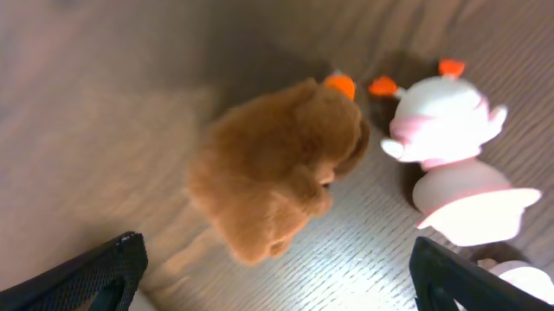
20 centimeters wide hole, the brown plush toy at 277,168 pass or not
Yep.
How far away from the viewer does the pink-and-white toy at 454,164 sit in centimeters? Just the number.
16.7
